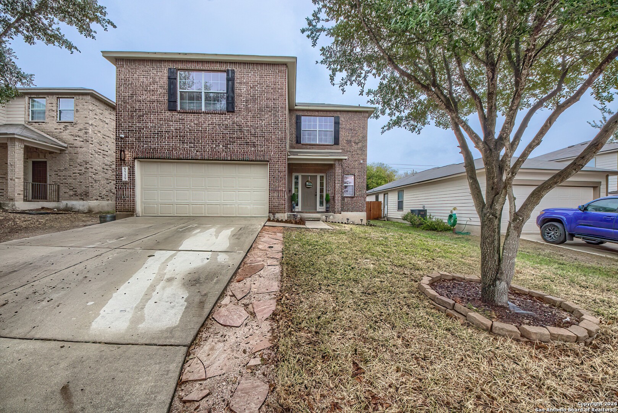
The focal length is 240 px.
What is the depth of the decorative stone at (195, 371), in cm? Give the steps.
Opposite edges: (196, 357), (196, 380)
Real span ≈ 17.4 cm
Span in pixels = 380 − 357 = 23 px
Distance from the camera = focal length × real span ÷ span in pixels = 240 × 17.4 ÷ 23 = 181.6 cm
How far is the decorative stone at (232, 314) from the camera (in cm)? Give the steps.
Opposite edges: (212, 315), (248, 315)
Real span ≈ 36.3 cm
Span in pixels = 248 − 212 = 36 px
Distance from the camera = focal length × real span ÷ span in pixels = 240 × 36.3 ÷ 36 = 242.0 cm
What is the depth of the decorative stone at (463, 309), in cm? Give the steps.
Opposite edges: (454, 302), (472, 312)
Real span ≈ 20.8 cm
Span in pixels = √((472 − 454)² + (312 − 302)²) = 21 px
Distance from the camera = focal length × real span ÷ span in pixels = 240 × 20.8 ÷ 21 = 237.7 cm
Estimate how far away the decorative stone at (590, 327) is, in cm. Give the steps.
Opposite edges: (583, 320), (596, 335)
Real span ≈ 18.1 cm
Span in pixels = √((596 − 583)² + (335 − 320)²) = 20 px
Distance from the camera = focal length × real span ÷ span in pixels = 240 × 18.1 ÷ 20 = 217.2 cm
